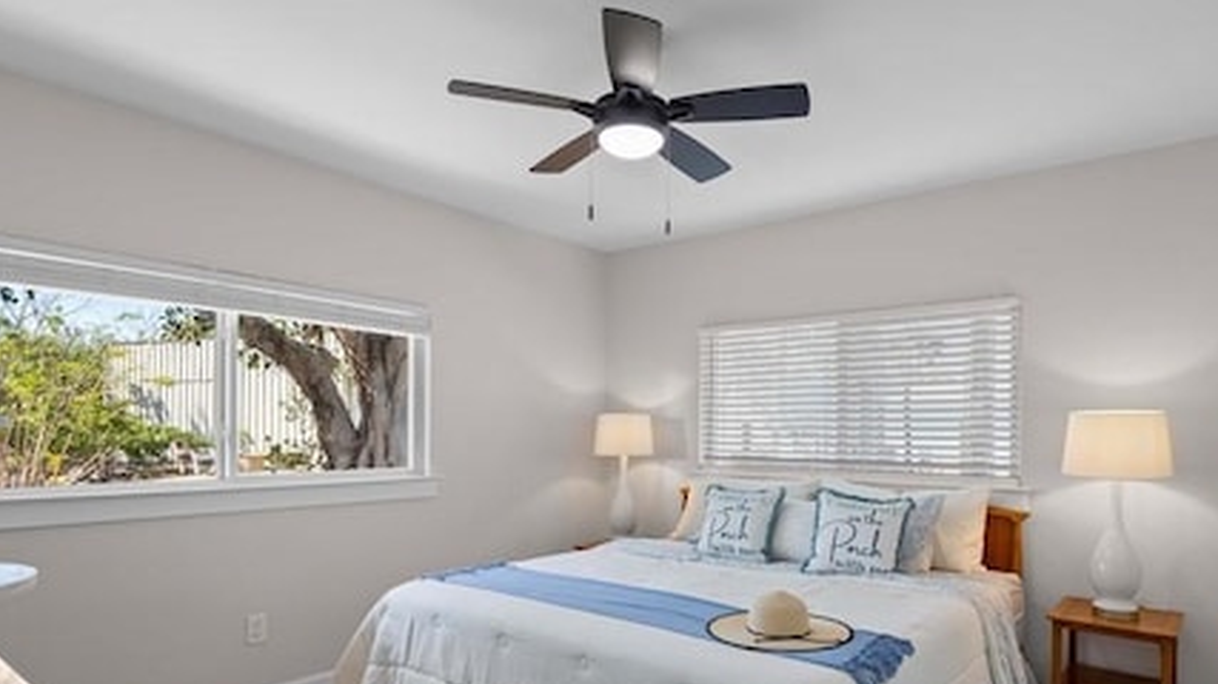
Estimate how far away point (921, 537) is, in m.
3.32
